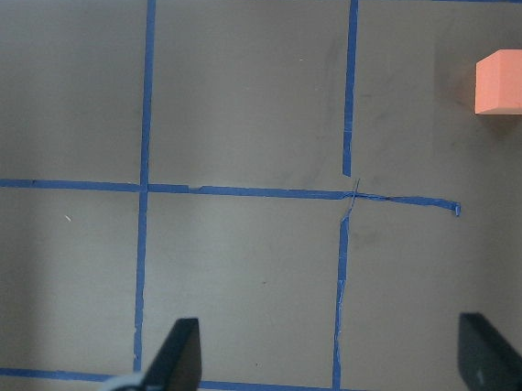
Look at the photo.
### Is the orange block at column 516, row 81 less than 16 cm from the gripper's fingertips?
no

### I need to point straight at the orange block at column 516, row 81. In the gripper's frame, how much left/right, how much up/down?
21.5 cm right / 12.3 cm up

